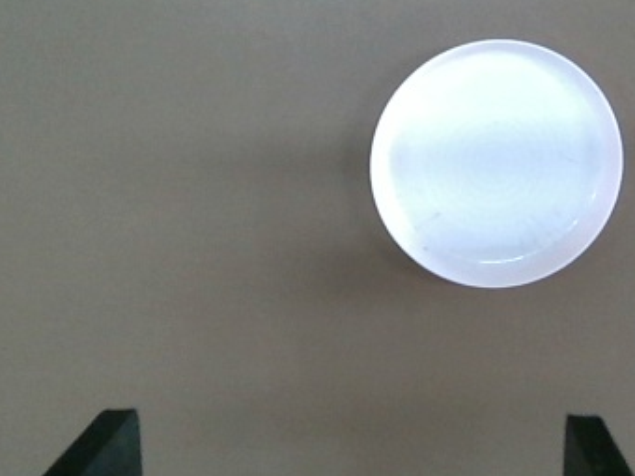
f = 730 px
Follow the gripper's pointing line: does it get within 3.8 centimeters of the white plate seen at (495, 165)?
No
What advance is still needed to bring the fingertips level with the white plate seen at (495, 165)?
38.5 centimeters
